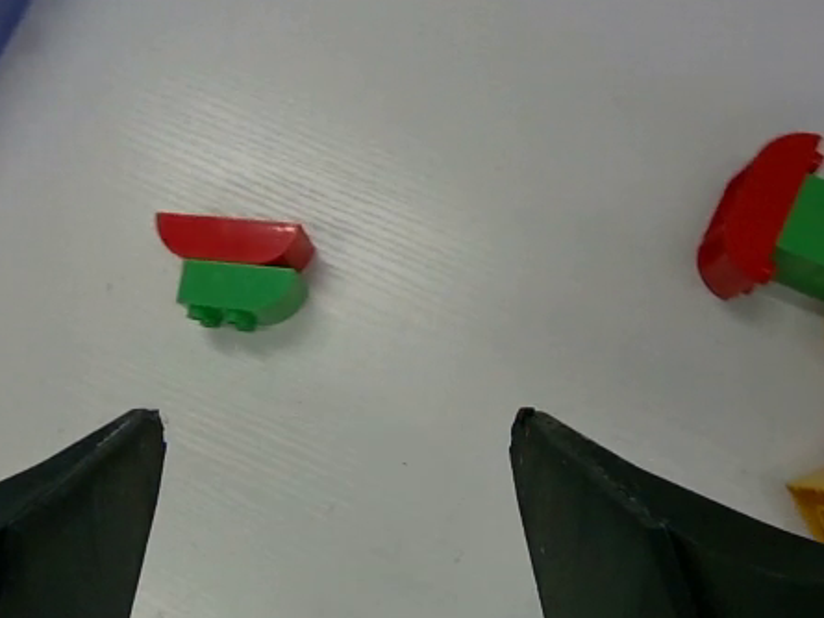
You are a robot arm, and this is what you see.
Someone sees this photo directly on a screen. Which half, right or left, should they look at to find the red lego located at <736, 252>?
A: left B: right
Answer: B
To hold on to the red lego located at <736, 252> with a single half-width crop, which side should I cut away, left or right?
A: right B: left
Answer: B
